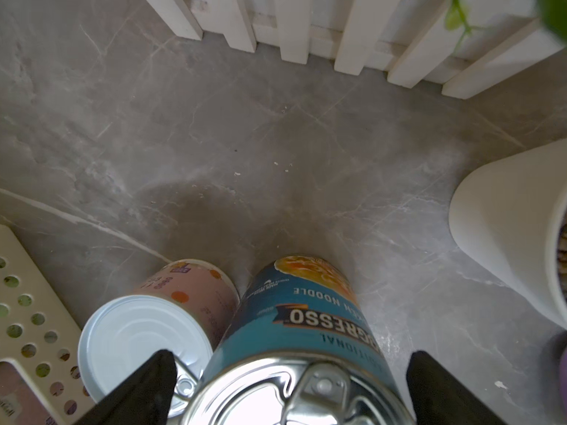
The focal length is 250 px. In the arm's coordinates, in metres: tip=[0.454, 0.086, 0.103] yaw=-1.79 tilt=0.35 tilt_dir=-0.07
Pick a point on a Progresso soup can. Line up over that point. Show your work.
Progresso soup can: at (297, 379)
Spot straight below the gripper: (284, 363)
Offset right in the image: about 0.005 m
Offset up in the image: about 0.004 m
Image right, in the arm's axes = (cos(yaw), sin(yaw)) = (cos(-1.79), sin(-1.79)) = (-0.217, -0.976)
Image up, in the arm's axes = (-sin(yaw), cos(yaw)) = (0.976, -0.217)
Move = offset right * image right + offset up * image up = 0.005 * (-0.217, -0.976) + 0.004 * (0.976, -0.217) = (0.003, -0.006) m
Target = tip + move = (0.454, 0.086) + (0.003, -0.006) = (0.457, 0.080) m
Length of the move = sqrt(0.003^2 + (-0.006)^2) = 0.007 m
Lined up before moving (within 0.02 m)? 0.007 < 0.02, so yes
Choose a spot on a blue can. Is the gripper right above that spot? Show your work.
Blue can: at (299, 313)
Spot straight below the gripper: (284, 363)
Offset right in the image: about 0.006 m
Offset up in the image: about 0.016 m
Image right, in the arm's axes = (cos(yaw), sin(yaw)) = (cos(-1.79), sin(-1.79)) = (-0.217, -0.976)
Image up, in the arm's axes = (-sin(yaw), cos(yaw)) = (0.976, -0.217)
Move = offset right * image right + offset up * image up = 0.006 * (-0.217, -0.976) + 0.016 * (0.976, -0.217) = (0.014, -0.009) m
Target = tip + move = (0.454, 0.086) + (0.014, -0.009) = (0.468, 0.077) m
Length of the move = sqrt(0.014^2 + (-0.009)^2) = 0.017 m
Lined up (within 0.02 m)? 0.017 < 0.02, so yes
